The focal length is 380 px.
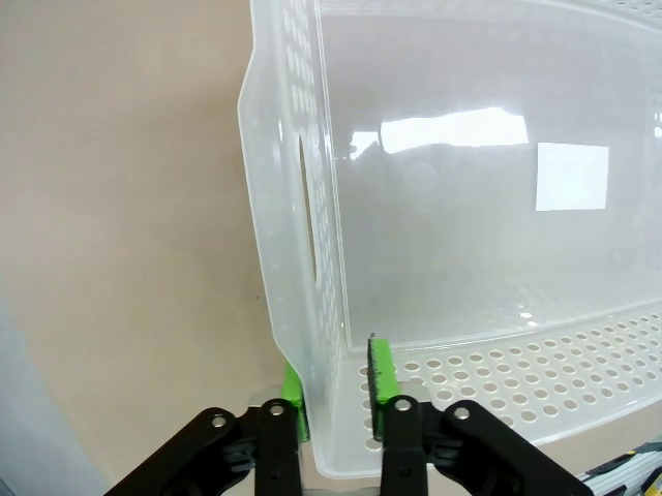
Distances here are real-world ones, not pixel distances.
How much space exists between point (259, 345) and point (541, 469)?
0.527ft

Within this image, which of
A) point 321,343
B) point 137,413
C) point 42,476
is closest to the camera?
point 321,343

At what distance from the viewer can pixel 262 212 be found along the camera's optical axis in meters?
0.099

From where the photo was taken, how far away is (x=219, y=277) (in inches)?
7.37

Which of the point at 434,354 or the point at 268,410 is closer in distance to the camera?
the point at 268,410

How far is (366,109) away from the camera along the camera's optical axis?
15.8cm

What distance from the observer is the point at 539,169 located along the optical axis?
0.165 m

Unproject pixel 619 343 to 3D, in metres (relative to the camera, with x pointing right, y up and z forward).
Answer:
(0.171, -0.054, 0.170)

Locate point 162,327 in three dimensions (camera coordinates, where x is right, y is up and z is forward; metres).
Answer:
(-0.097, -0.043, 0.199)

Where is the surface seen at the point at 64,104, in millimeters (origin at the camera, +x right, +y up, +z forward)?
(-143, 80, 155)

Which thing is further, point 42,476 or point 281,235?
point 42,476

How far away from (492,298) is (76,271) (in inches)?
9.46

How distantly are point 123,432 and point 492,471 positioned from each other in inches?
10.48

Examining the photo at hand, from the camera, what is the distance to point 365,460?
0.431ft

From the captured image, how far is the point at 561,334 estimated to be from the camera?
0.620 ft

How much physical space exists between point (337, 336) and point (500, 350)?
0.301 feet

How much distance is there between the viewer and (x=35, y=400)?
231mm

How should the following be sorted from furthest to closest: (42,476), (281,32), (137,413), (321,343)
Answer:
(42,476) > (137,413) > (321,343) > (281,32)

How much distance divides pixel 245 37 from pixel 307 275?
0.377ft

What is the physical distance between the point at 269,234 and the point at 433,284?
112 millimetres

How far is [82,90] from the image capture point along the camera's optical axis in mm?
152

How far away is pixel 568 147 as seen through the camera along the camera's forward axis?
161 mm

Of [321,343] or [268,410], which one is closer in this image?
[268,410]
